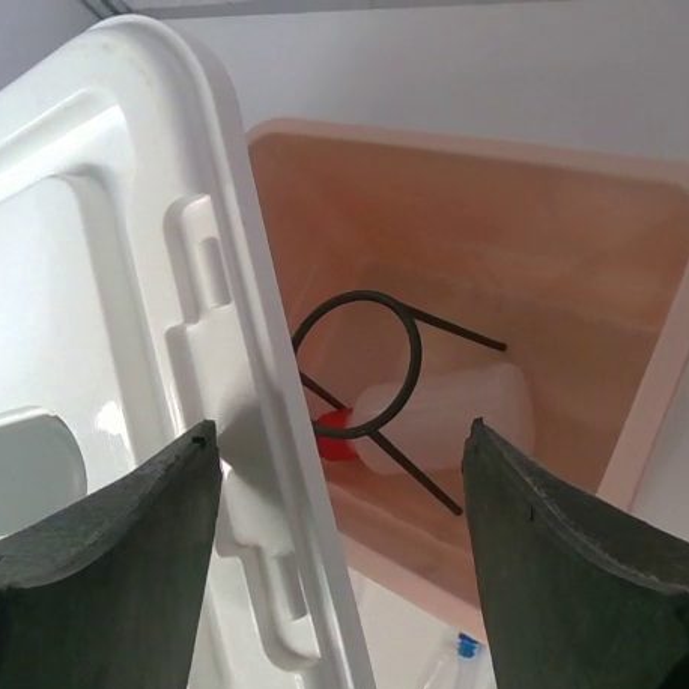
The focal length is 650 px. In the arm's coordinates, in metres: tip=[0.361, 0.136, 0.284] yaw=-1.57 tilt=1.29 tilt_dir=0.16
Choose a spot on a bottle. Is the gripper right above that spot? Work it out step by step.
Bottle: pixel (456, 397)
Going straight down, the gripper lands at: (341, 434)
Offset right in the image ~ -0.062 m, after correcting for the viewing angle (in raw pixels, the point is right of the landing spot)
Offset up in the image ~ 0.088 m
Image right, in the arm's axes = (cos(yaw), sin(yaw)) = (cos(-1.57), sin(-1.57)) = (0.001, -1.000)
Image up, in the arm's axes = (-sin(yaw), cos(yaw)) = (1.000, 0.001)
Move = offset right * image right + offset up * image up = -0.062 * (0.001, -1.000) + 0.088 * (1.000, 0.001) = (0.088, 0.062) m
Target = tip + move = (0.361, 0.136) + (0.088, 0.062) = (0.449, 0.198) m
Distance to move = sqrt(0.088**2 + 0.062**2) = 0.108 m
Lined up (within 0.02 m)? 0.108 >= 0.02, so no
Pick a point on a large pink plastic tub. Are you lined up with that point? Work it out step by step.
Large pink plastic tub: pixel (552, 244)
Going straight down, the gripper lands at: (341, 434)
Offset right in the image ~ 0.016 m
Offset up in the image ~ 0.160 m
Image right, in the arm's axes = (cos(yaw), sin(yaw)) = (cos(-1.57), sin(-1.57)) = (0.001, -1.000)
Image up, in the arm's axes = (-sin(yaw), cos(yaw)) = (1.000, 0.001)
Move = offset right * image right + offset up * image up = 0.016 * (0.001, -1.000) + 0.160 * (1.000, 0.001) = (0.160, -0.016) m
Target = tip + move = (0.361, 0.136) + (0.160, -0.016) = (0.521, 0.120) m
Distance to move = sqrt(0.160**2 + (-0.016)**2) = 0.161 m
Lined up (within 0.02 m)? 0.161 >= 0.02, so no
